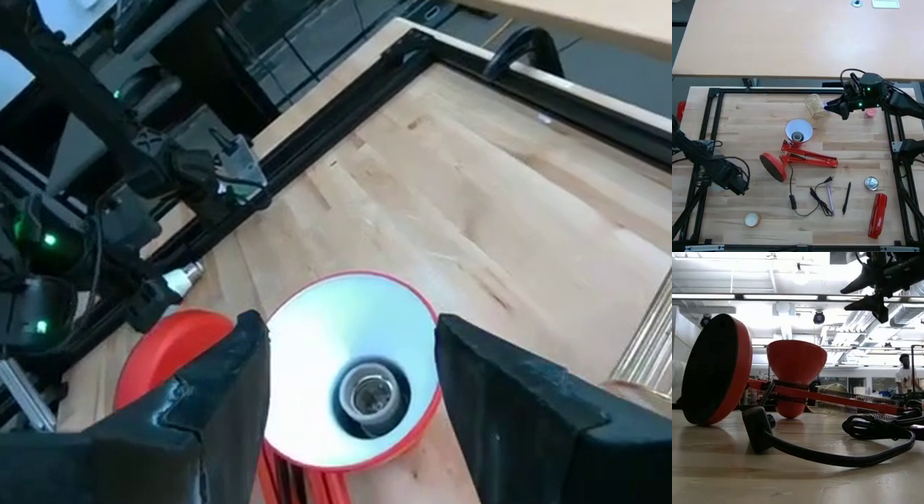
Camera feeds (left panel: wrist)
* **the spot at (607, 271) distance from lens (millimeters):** 360
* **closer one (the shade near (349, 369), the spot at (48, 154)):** shade near (349, 369)
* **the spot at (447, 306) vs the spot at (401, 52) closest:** spot at (447, 306)
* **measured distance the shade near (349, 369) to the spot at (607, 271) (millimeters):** 206
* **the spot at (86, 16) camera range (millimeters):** 2350
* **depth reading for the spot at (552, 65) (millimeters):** 536
